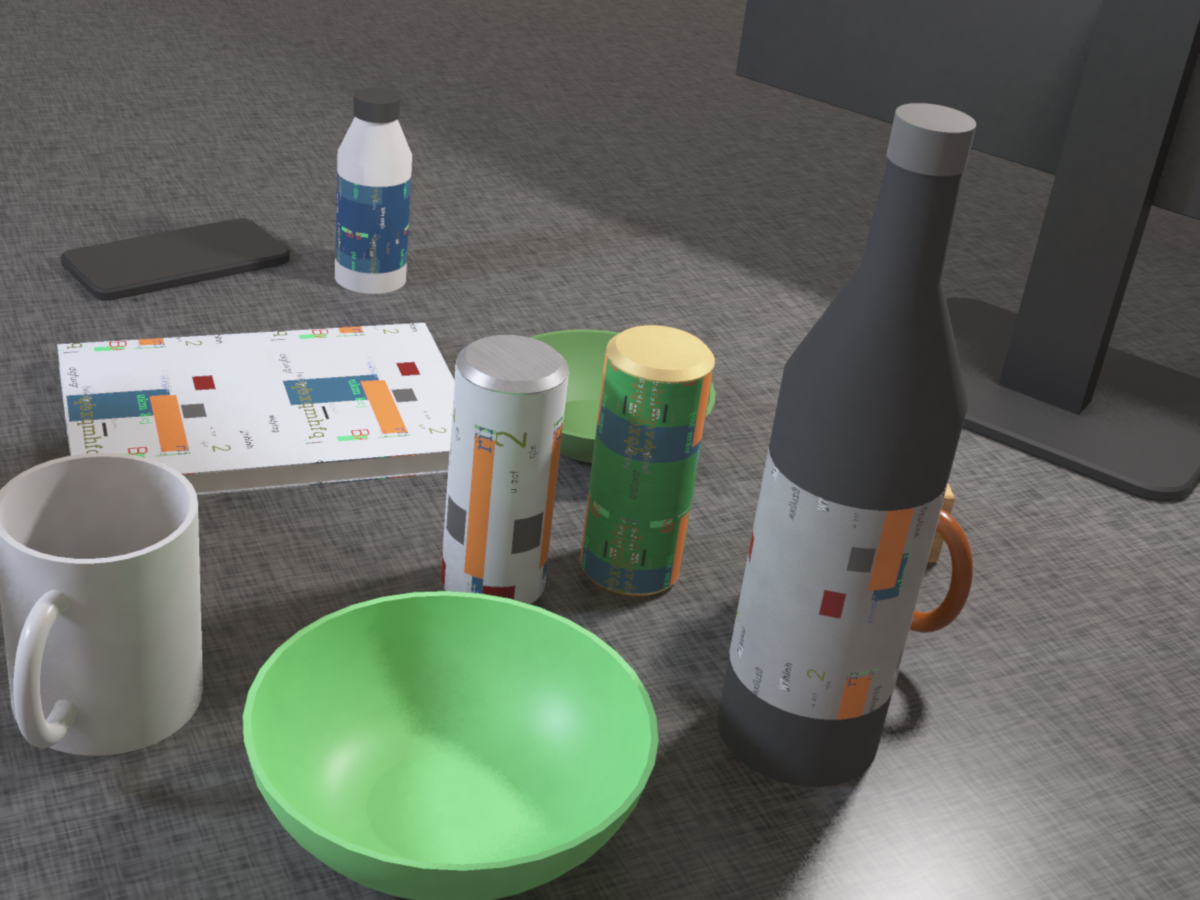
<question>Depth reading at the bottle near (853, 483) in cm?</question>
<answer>64.1</answer>
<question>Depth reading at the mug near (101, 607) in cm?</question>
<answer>65.3</answer>
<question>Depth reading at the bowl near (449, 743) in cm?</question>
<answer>71.7</answer>
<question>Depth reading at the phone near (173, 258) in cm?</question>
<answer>108.6</answer>
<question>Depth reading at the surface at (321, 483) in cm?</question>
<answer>88.9</answer>
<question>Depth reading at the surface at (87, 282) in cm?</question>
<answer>104.6</answer>
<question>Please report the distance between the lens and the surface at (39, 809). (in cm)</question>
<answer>66.4</answer>
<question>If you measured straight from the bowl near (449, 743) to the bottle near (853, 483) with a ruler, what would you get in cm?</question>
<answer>21.8</answer>
